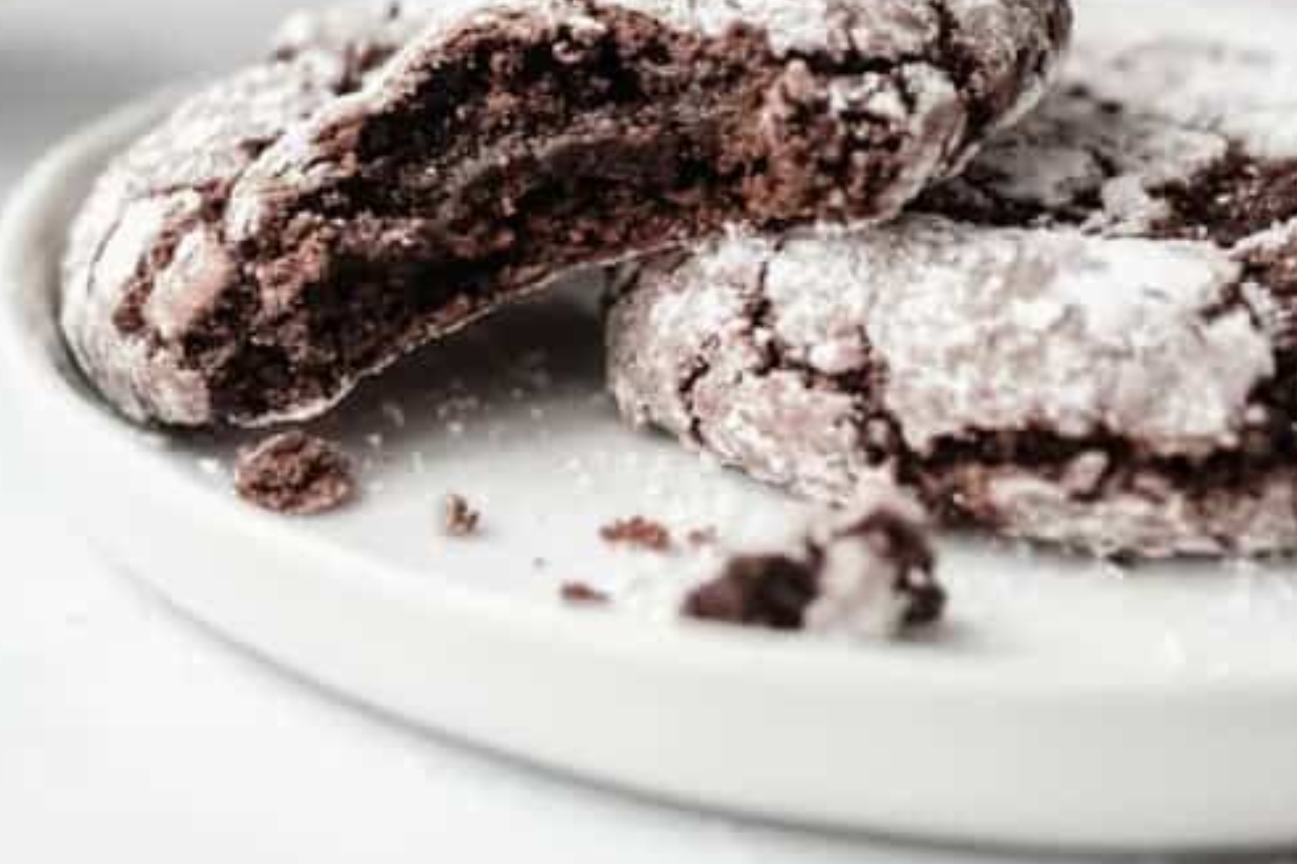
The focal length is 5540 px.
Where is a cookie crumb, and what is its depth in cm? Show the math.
Pixel: (833, 579)
Edge pixels: (685, 603), (936, 558)
Span in pixels = √((936 - 685)² + (603 - 558)²) = 255 px
True span ≈ 1.6 cm
Distance = focal length × true span / span in pixels = 5540 × 1.6 / 255 = 34.8 cm
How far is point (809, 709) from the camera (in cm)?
33.2
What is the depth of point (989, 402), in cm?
35.1
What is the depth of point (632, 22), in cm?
36.3
